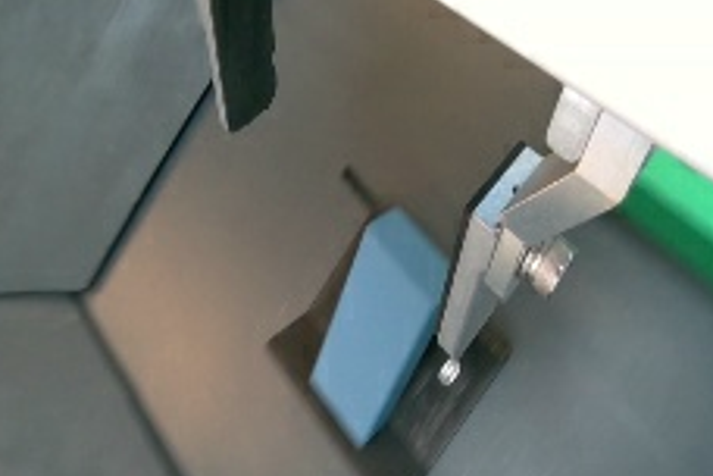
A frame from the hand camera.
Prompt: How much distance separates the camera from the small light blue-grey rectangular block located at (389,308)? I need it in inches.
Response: The estimated depth of the small light blue-grey rectangular block located at (389,308) from the camera is 10 in.

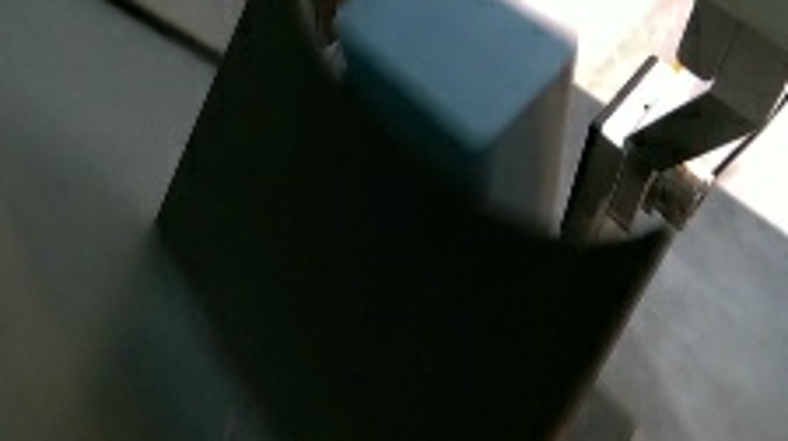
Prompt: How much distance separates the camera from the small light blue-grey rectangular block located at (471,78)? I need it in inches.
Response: The estimated depth of the small light blue-grey rectangular block located at (471,78) from the camera is 5 in.

